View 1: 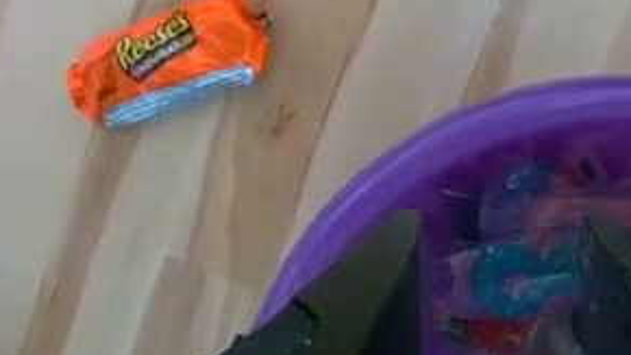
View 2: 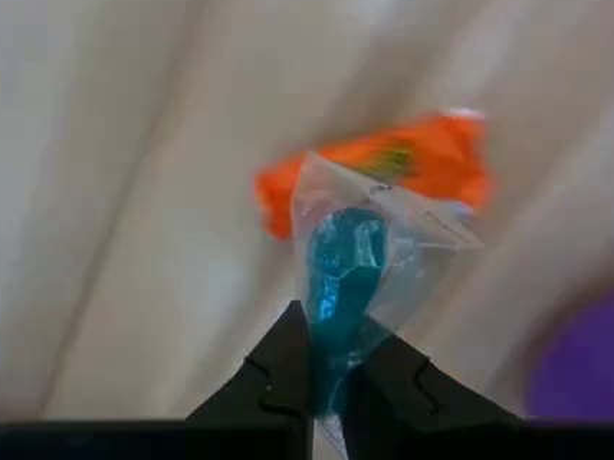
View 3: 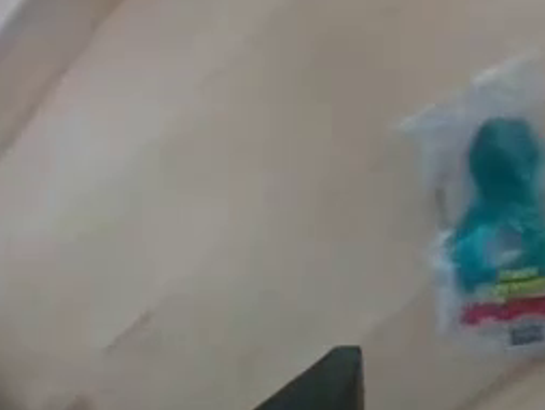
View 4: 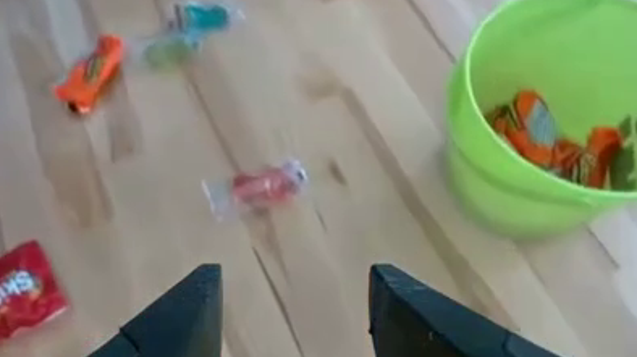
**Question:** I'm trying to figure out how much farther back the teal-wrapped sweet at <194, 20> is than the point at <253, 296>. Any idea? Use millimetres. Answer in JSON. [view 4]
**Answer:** {"estimate_mm": 106}

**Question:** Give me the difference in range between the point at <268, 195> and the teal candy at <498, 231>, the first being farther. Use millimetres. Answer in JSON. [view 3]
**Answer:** {"estimate_mm": 33}

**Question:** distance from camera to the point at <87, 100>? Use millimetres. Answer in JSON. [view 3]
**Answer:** {"estimate_mm": 215}

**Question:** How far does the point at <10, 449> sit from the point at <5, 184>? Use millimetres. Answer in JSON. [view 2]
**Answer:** {"estimate_mm": 164}

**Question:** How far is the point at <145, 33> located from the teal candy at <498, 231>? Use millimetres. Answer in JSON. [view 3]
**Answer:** {"estimate_mm": 110}

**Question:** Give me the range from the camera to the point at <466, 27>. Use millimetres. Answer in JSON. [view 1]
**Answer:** {"estimate_mm": 263}

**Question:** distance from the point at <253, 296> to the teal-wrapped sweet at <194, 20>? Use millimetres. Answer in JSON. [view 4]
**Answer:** {"estimate_mm": 260}

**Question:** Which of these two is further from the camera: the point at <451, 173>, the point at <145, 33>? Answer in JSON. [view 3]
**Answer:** {"estimate": "point at <145, 33>"}

